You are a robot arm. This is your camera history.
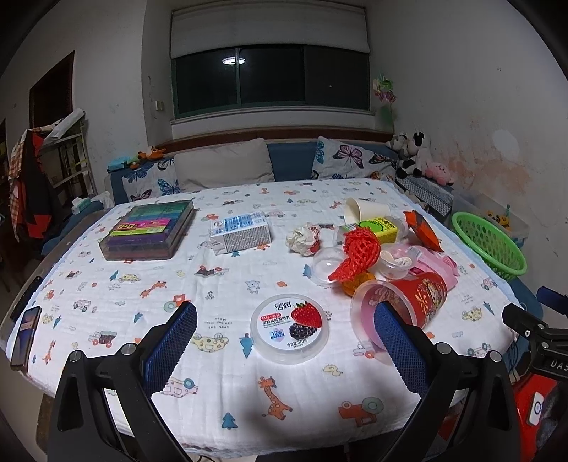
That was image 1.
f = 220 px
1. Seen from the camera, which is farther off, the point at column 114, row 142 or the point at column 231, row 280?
point at column 114, row 142
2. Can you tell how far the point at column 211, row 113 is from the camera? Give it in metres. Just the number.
1.77
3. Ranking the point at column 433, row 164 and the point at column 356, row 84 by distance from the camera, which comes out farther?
point at column 356, row 84
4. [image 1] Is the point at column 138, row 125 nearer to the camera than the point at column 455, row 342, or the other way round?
point at column 455, row 342
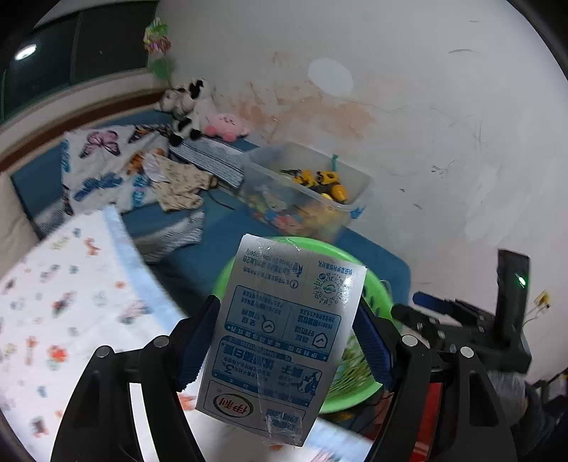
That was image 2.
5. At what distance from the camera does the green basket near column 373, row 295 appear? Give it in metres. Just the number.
0.34
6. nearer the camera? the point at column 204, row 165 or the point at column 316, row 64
point at column 316, row 64
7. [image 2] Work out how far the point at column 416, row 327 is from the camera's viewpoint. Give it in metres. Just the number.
0.17
